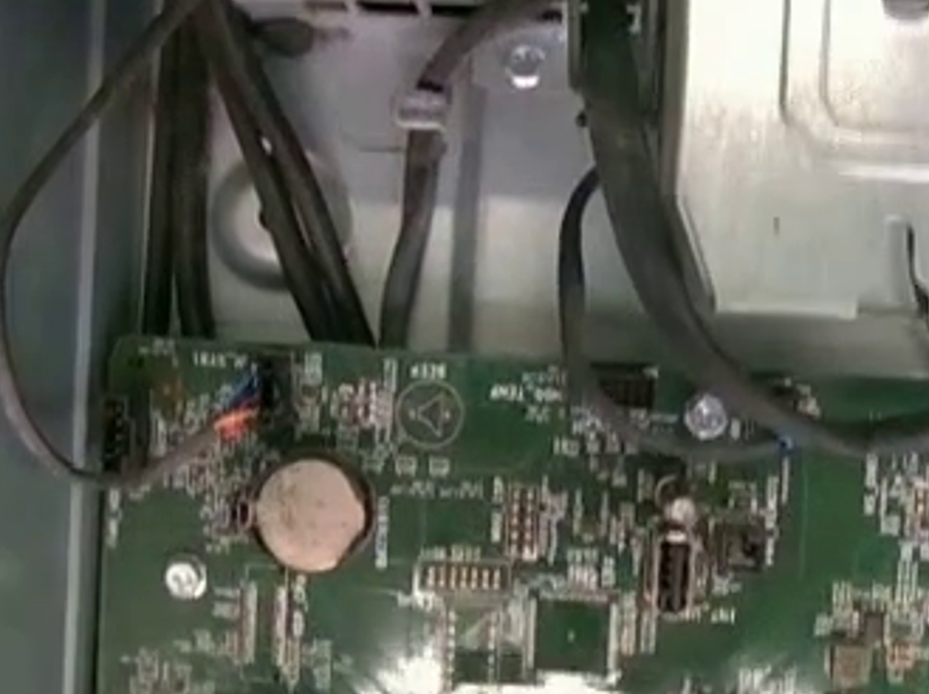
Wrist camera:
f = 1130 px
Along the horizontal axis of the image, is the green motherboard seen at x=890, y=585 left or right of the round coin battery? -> Right.
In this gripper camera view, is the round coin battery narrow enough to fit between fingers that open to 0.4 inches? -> No.
